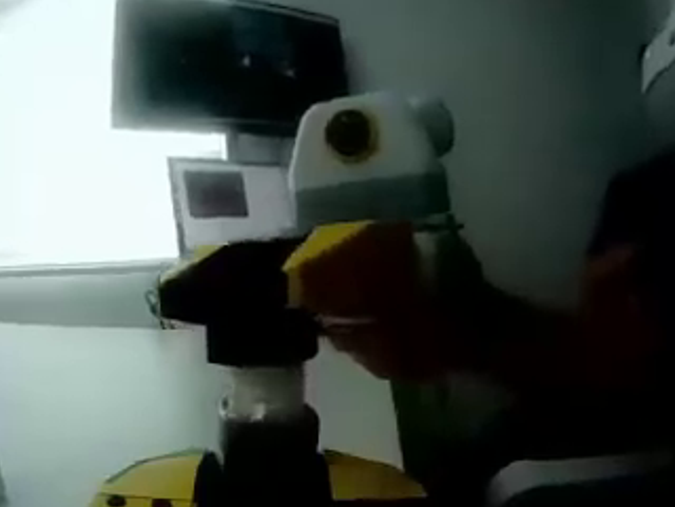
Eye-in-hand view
Give me the range from the camera to the dark cap at (258, 345). Give it in centimeters. Just the number. -> 10
What's the as-the-crow-flies distance from pixel (513, 108) to pixel (5, 172), in centimeters? Just the number. -> 167
Tell me the distance from the viewpoint to pixel (513, 108). Give it in centimeters. Just the number. -> 114
Of the two, pixel (230, 174) and pixel (207, 417), which is closest to the camera? -> pixel (207, 417)
